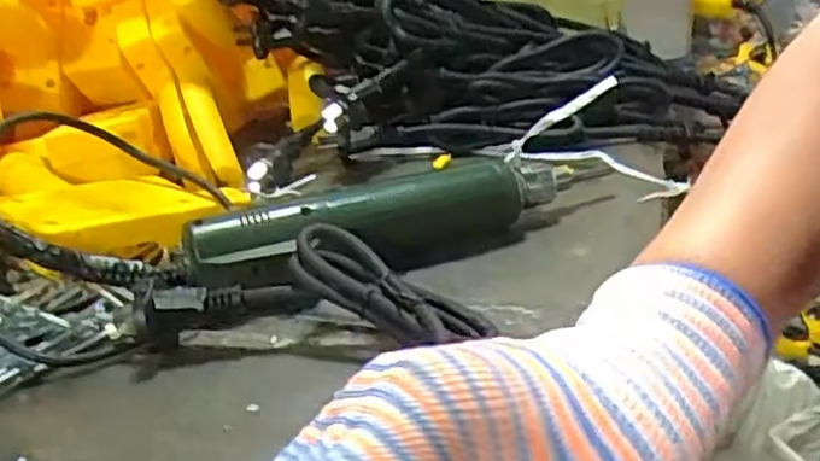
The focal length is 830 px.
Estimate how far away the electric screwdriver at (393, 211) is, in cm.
45.5
